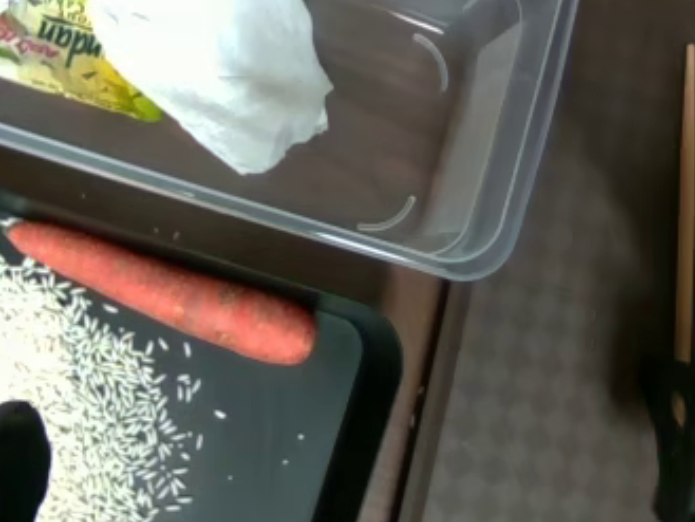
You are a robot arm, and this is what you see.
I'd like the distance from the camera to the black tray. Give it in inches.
11.9

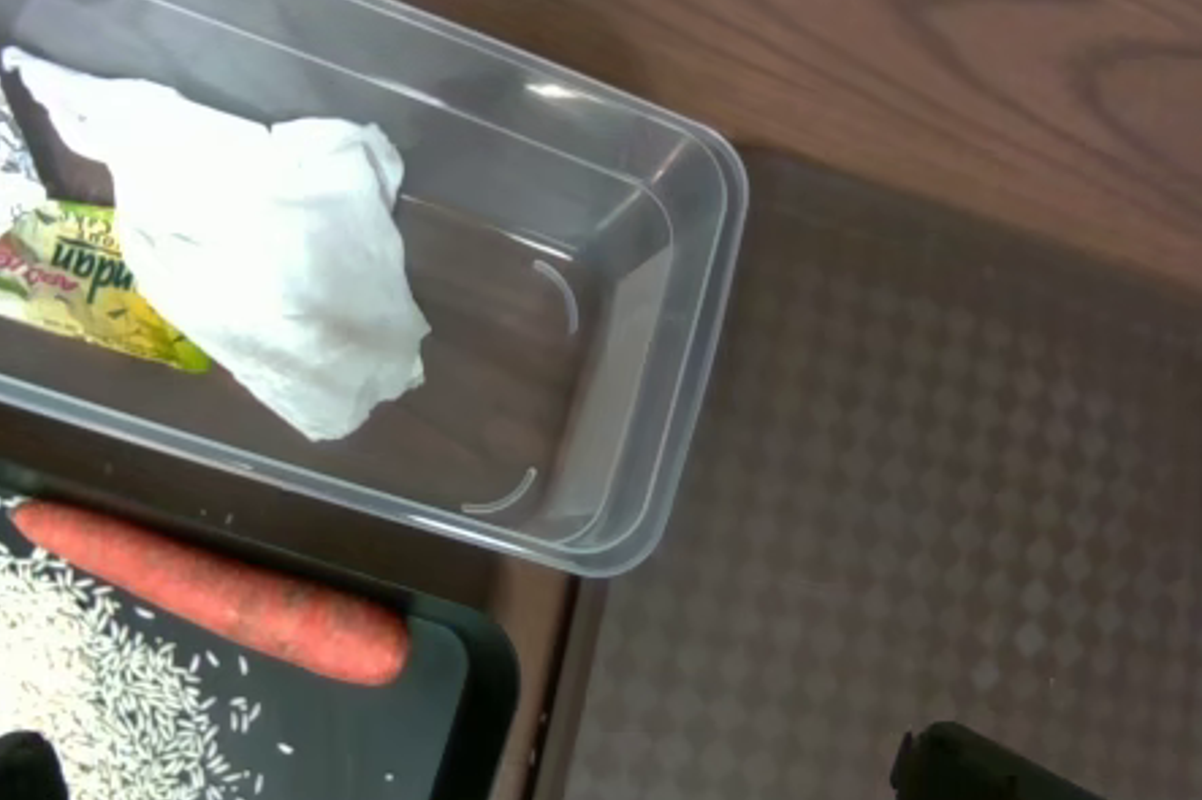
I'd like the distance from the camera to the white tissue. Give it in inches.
11.4

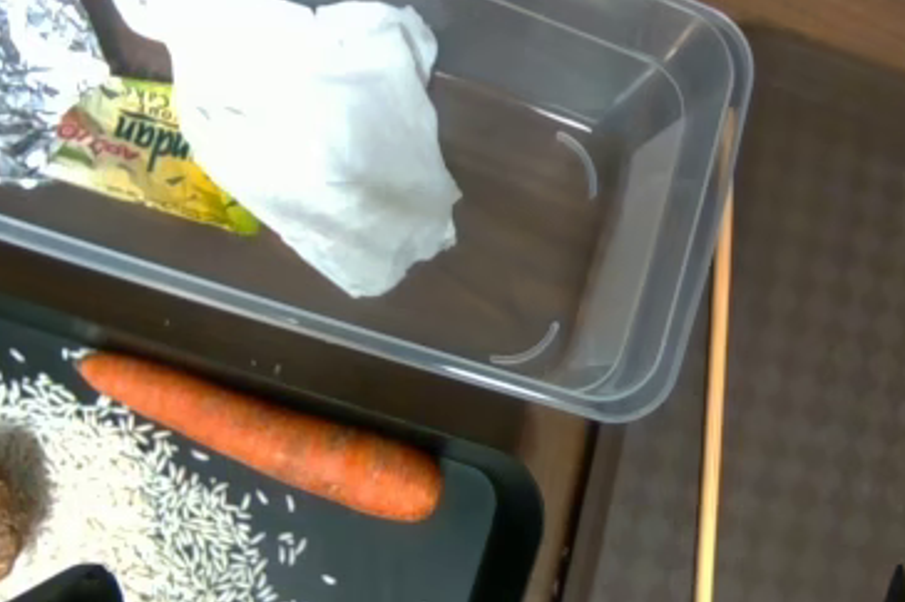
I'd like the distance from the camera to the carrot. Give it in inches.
11.2

